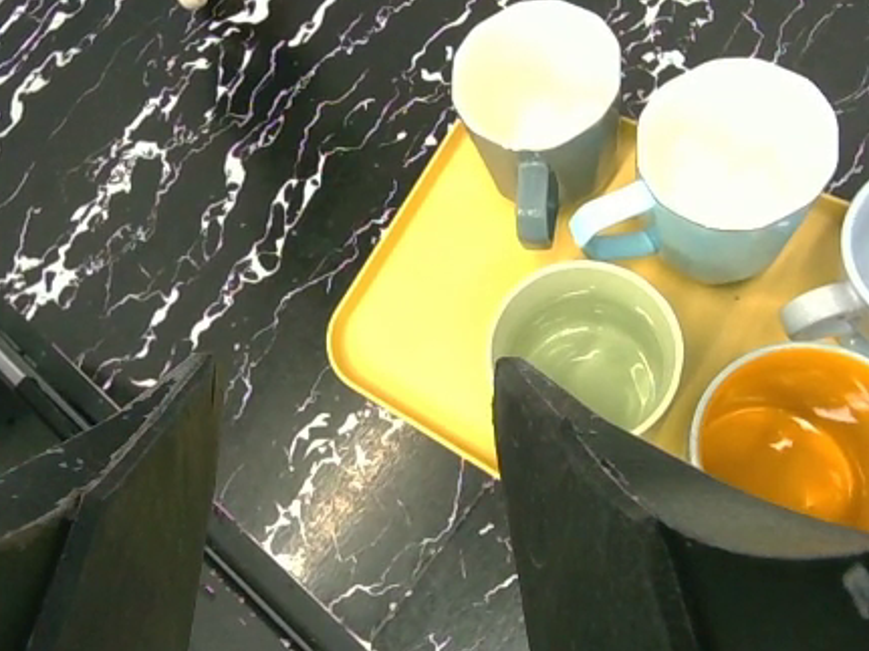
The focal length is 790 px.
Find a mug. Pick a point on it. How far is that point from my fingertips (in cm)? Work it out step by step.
Where the fingertips would meet: at (355, 375), depth ≈ 14.9 cm
Mug: at (740, 138), depth ≈ 34.2 cm
Ahead = object depth - fingertip depth = 34.2 - 14.9 = 19.3 cm
Right of the fingertips ≈ 16.6 cm
Down from the fingertips ≈ -7.8 cm
Distance = sqrt(ahead^2 + right^2 + down^2) = sqrt(19.3^2 + 16.6^2 + (-7.8)^2) = 26.6 cm
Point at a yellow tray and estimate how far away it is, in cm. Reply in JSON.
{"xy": [408, 333], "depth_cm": 47.3}
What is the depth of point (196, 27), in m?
0.614
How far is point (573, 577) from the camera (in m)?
0.093
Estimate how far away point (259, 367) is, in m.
0.499
